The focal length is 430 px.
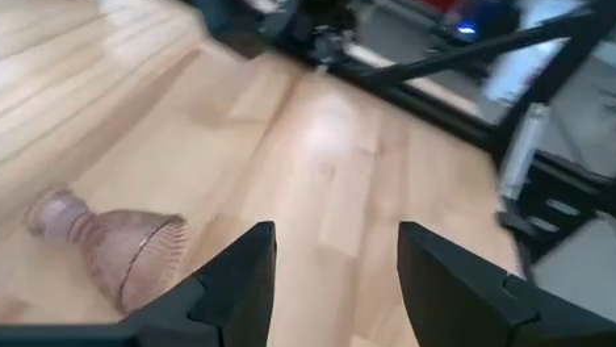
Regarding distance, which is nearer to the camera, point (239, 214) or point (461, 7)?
point (239, 214)

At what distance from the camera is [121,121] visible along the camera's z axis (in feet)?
1.344

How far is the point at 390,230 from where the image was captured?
454mm

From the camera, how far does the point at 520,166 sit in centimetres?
62.1

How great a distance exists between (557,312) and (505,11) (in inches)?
155.14

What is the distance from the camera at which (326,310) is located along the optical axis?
0.345 m

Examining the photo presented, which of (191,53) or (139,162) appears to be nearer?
(139,162)

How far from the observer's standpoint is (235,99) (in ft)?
1.703

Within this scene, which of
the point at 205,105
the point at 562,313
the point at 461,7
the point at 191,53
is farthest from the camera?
the point at 461,7

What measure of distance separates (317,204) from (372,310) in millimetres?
122

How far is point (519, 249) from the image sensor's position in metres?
0.530

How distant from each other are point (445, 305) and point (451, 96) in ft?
2.365

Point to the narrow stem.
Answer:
[61, 213]

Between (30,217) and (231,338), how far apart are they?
29.7 cm

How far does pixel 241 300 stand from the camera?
0.069 metres

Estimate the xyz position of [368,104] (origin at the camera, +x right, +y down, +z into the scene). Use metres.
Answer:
(0.093, -0.107, 0.659)

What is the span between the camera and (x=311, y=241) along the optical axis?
1.299 feet

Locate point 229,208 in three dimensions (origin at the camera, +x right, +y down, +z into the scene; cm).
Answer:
(-7.1, 3.1, 38.3)
